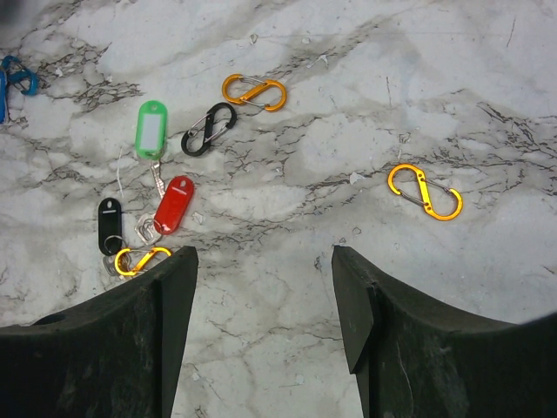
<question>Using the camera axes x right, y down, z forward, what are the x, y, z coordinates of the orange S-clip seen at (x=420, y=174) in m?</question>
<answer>(0.094, -0.024, 0.229)</answer>
